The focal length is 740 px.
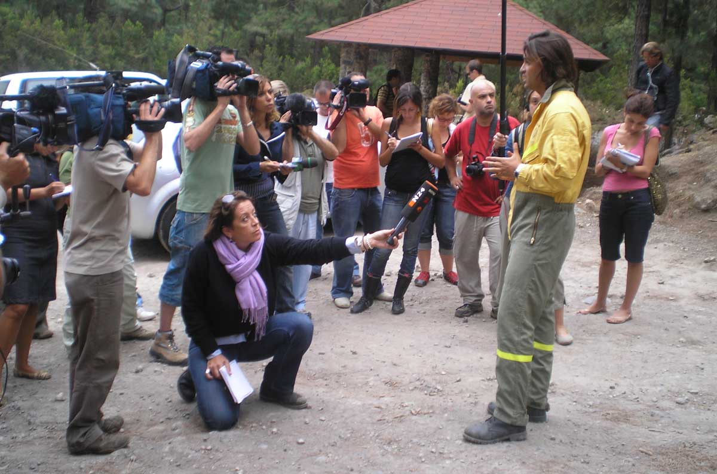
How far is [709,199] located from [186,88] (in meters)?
7.48

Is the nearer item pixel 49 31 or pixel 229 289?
pixel 229 289

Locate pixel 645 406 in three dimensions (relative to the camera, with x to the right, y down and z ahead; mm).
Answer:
(1795, 1060, 4621)

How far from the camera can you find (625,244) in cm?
614

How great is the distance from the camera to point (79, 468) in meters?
3.66

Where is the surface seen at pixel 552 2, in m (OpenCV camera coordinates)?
(5.04, -6.09, 19.17)

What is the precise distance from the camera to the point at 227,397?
4.16 meters

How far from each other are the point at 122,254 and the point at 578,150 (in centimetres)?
240

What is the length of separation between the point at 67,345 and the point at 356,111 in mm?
2951

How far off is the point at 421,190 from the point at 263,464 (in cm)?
170

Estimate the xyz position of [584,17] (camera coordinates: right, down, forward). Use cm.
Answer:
(533, -519, 1744)

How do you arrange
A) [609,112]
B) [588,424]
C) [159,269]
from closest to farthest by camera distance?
[588,424] → [159,269] → [609,112]

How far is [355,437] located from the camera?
406cm

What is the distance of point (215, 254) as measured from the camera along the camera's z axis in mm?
4172

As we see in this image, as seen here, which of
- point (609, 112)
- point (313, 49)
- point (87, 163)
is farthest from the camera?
point (313, 49)

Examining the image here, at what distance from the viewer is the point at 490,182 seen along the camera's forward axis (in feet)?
20.5

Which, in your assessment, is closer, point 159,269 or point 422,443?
point 422,443

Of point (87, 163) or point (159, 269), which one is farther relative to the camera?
point (159, 269)

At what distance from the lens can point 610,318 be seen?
618 cm

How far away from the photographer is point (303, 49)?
92.1 feet

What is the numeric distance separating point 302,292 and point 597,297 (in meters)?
2.58

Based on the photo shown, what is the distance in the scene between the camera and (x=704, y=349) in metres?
5.64

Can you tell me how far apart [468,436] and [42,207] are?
302 cm
